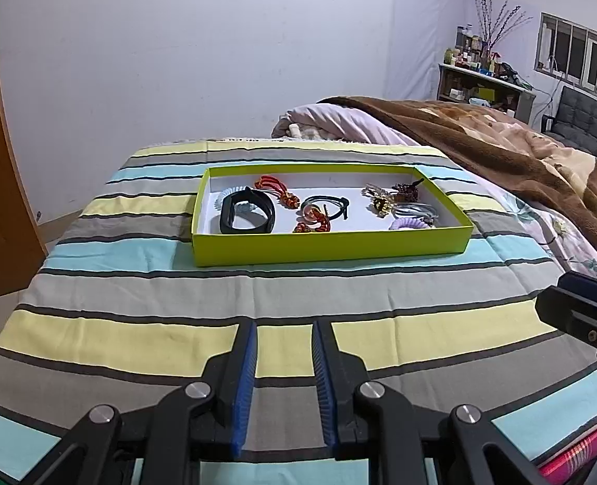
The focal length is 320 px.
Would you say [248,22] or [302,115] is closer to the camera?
[302,115]

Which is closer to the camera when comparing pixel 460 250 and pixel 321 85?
pixel 460 250

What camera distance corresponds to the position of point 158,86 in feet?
3.69

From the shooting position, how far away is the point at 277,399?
0.18 meters

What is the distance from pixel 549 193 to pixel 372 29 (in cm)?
149.6

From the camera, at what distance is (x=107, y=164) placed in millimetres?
1163

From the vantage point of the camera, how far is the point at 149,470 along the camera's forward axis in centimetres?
4.7

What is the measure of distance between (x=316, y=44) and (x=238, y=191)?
1.46 m

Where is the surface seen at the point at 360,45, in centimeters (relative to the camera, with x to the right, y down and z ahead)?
(36.7, -112.5, 156.4)

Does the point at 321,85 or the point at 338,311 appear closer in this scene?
the point at 338,311

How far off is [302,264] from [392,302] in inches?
3.36

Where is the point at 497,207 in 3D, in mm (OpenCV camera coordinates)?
(292, -51, 404)

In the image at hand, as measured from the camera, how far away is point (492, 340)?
21.9 centimetres

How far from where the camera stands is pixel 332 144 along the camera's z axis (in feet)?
1.80

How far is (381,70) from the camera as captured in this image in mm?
1751

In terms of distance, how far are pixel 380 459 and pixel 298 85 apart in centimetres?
167.3

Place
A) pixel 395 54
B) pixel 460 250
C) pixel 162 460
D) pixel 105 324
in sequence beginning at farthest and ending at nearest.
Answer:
pixel 395 54, pixel 460 250, pixel 105 324, pixel 162 460

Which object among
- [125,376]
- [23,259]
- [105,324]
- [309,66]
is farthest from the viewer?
[309,66]

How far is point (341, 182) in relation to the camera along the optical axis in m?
0.41

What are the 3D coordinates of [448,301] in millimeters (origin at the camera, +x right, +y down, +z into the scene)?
(132, 51, 255)

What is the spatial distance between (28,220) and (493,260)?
3.804 ft

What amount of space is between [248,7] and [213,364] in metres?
1.51

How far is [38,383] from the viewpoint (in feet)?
0.50
